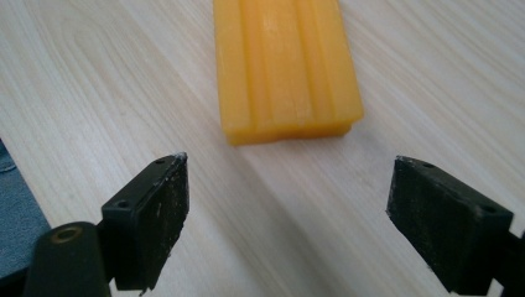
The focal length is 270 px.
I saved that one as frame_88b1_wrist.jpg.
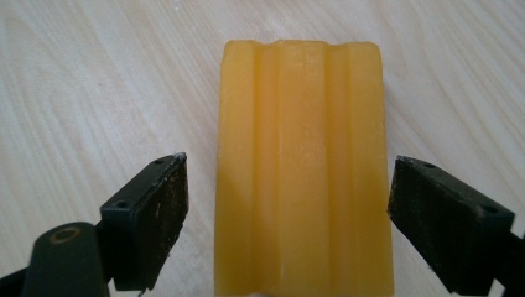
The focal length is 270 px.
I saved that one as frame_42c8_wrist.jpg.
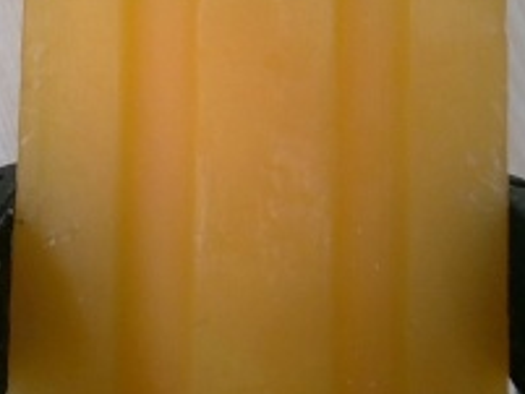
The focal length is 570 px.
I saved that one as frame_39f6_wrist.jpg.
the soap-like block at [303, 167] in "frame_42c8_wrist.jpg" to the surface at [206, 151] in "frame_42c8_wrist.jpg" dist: 5.6 cm.
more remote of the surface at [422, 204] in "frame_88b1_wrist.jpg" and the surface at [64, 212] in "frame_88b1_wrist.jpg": The surface at [64, 212] in "frame_88b1_wrist.jpg".
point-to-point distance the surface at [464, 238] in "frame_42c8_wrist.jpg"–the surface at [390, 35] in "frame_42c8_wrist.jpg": 12.8 cm.
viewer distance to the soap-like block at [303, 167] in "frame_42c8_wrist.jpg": 11.5 cm.
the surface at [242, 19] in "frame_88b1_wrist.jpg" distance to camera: 15.0 cm.
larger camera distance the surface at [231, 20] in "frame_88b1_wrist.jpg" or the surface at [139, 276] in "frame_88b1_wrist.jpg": The surface at [231, 20] in "frame_88b1_wrist.jpg".
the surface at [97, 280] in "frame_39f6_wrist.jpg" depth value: 7.5 cm.
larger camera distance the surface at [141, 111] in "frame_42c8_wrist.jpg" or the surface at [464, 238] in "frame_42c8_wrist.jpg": The surface at [141, 111] in "frame_42c8_wrist.jpg".
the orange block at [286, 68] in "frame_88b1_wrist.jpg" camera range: 14.3 cm.
